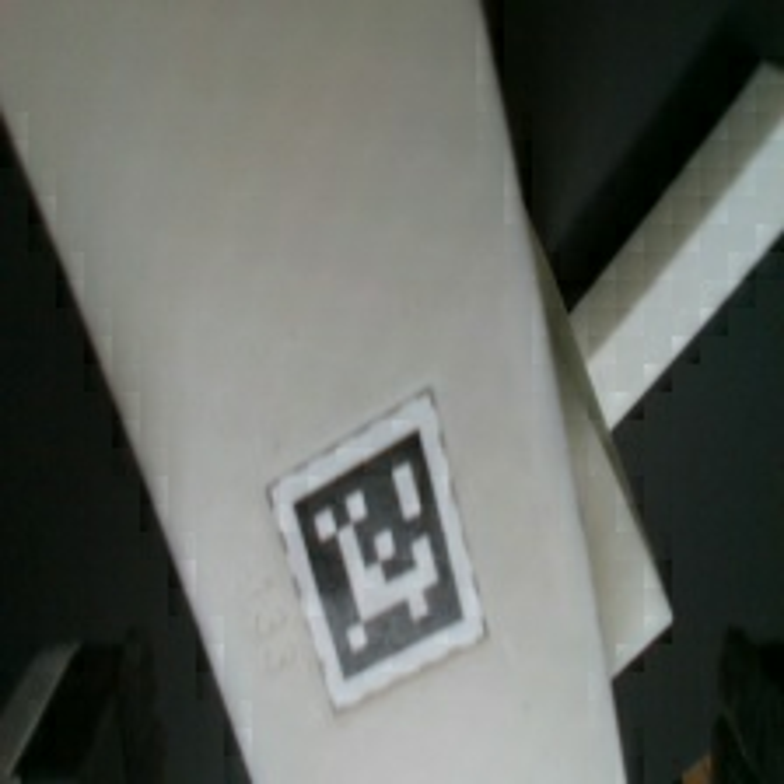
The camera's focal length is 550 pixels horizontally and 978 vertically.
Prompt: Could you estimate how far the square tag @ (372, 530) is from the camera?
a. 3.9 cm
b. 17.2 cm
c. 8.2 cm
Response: c

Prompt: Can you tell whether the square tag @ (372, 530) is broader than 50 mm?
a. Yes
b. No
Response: b

